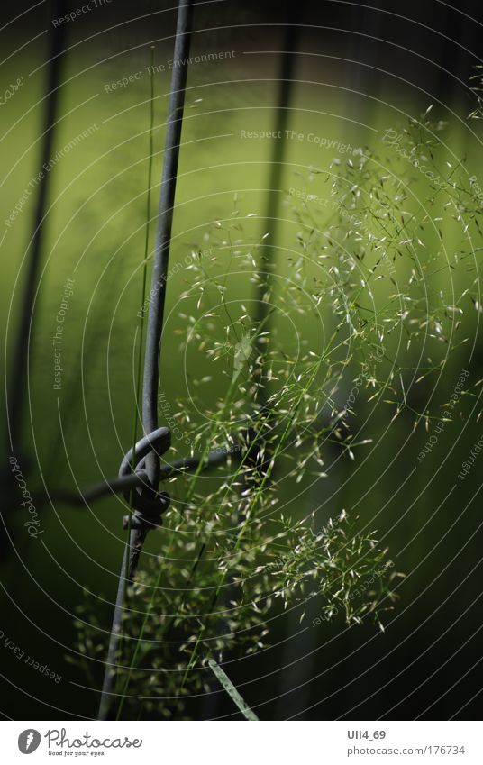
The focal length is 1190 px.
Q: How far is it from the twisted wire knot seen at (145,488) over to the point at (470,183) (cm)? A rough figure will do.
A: 9
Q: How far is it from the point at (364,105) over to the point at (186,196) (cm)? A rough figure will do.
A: 4
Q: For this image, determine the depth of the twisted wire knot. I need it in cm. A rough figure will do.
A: 21
